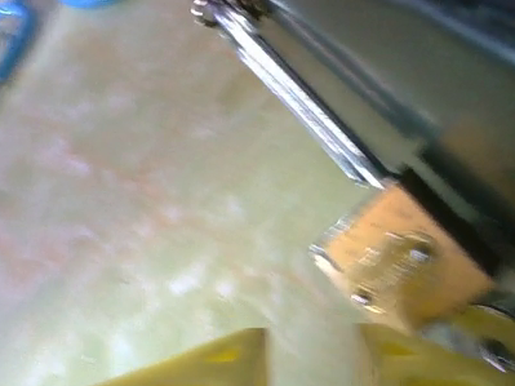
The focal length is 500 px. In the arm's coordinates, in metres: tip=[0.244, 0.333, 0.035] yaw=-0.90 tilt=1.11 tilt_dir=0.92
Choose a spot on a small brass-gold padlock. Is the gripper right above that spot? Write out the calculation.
Small brass-gold padlock: at (408, 262)
Spot straight below the gripper: (359, 373)
Gap right in the picture ≈ 0.021 m
Gap up in the picture ≈ 0.012 m
Picture right, in the arm's axes = (cos(yaw), sin(yaw)) = (cos(-0.90), sin(-0.90)) = (0.622, -0.783)
Picture up, in the arm's axes = (-sin(yaw), cos(yaw)) = (0.783, 0.622)
Move = gap right × picture right + gap up × picture up = 0.021 × (0.622, -0.783) + 0.012 × (0.783, 0.622) = (0.022, -0.009) m
Target = tip + move = (0.244, 0.333) + (0.022, -0.009) = (0.266, 0.324) m
Distance to move = √(0.022² + (-0.009)²) = 0.024 m
Lined up (within 0.02 m)? 0.024 ≥ 0.02, so no
